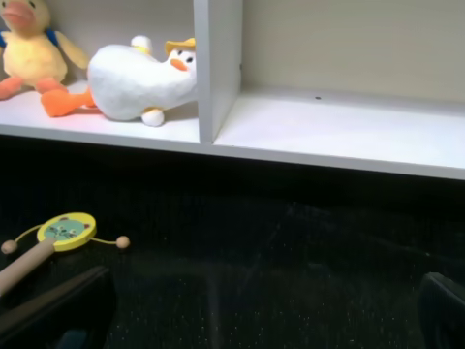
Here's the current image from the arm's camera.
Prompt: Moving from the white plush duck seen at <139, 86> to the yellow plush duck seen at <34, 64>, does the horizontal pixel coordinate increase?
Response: no

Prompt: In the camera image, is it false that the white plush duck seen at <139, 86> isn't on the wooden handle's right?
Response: yes

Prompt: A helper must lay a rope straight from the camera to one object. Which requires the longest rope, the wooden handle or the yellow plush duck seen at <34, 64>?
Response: the yellow plush duck

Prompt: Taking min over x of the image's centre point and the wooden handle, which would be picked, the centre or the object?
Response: the object

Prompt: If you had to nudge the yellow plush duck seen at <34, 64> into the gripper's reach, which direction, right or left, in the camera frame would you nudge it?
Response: right

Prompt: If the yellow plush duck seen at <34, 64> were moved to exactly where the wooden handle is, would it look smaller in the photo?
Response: no

